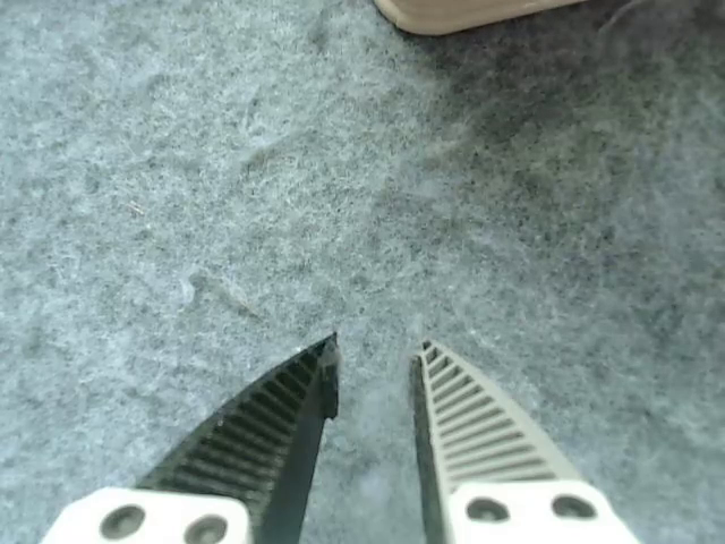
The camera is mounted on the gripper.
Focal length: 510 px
What is the depth value of the spot at (177, 162) (metres)? Leave out the unit.
0.150
Distance between the spot at (468, 134) and the spot at (56, 245) please
[metres] Leave out the unit.
0.124
Compute the depth of the spot at (468, 134) in camera coordinates. [metres] Leave out the unit.
0.140
